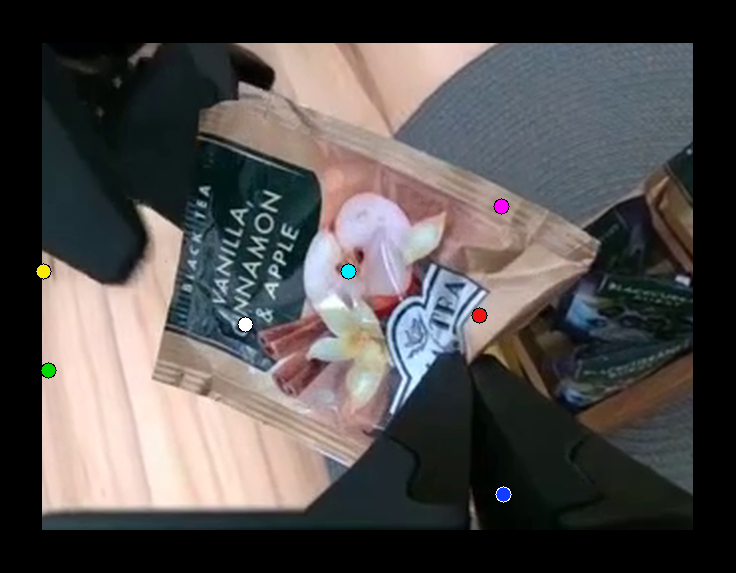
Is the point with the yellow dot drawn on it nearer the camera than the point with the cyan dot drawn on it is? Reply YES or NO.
NO.
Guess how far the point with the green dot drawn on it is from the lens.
52 centimeters.
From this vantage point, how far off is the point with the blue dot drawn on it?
8 centimeters.
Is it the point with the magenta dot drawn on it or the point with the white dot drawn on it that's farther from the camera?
The point with the white dot drawn on it.
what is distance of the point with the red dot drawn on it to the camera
11 centimeters.
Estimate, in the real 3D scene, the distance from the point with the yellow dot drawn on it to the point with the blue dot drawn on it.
56 centimeters.
